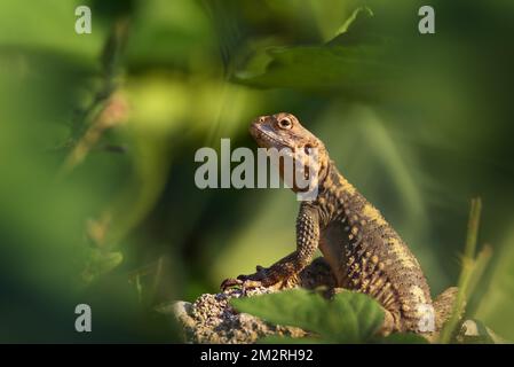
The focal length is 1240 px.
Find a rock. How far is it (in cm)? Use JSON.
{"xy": [224, 320], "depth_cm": 52.7}
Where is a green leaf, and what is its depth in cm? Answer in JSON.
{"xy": [327, 63], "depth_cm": 56.5}
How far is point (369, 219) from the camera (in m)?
0.581
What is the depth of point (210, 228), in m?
0.627
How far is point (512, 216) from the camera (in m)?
0.620
